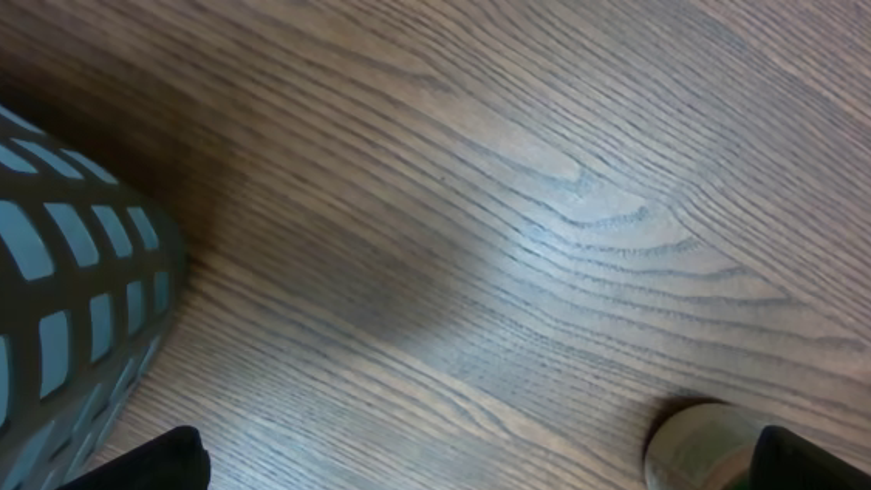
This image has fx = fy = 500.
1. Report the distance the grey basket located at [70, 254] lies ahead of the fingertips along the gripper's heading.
The grey basket is 5.0cm ahead.
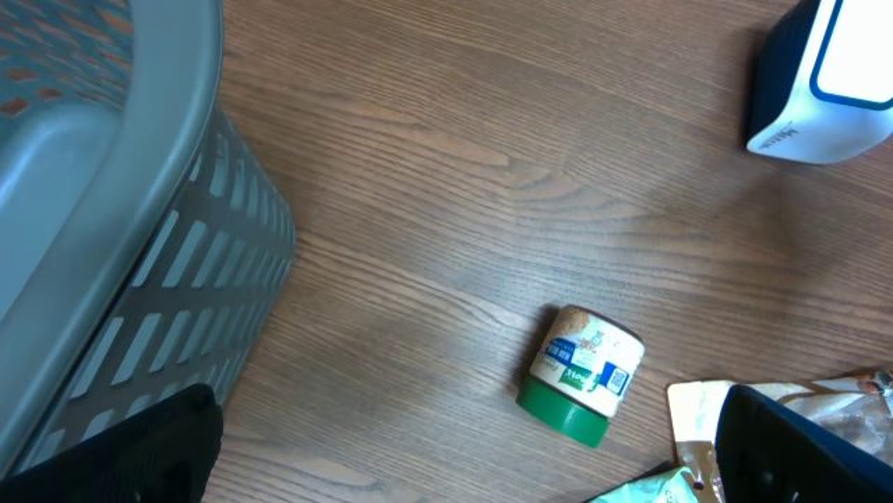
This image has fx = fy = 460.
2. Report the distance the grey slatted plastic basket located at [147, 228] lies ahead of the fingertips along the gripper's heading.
The grey slatted plastic basket is 2.1cm ahead.
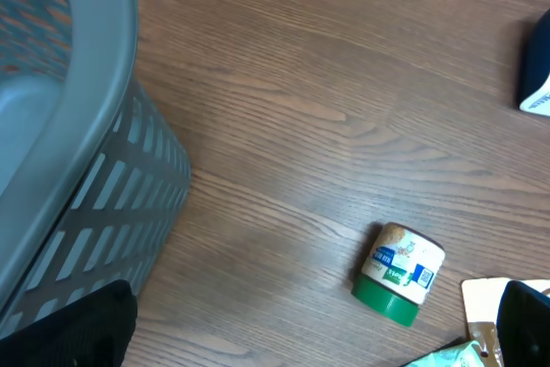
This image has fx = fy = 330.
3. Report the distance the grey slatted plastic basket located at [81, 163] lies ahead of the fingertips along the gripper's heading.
The grey slatted plastic basket is 2.2cm ahead.
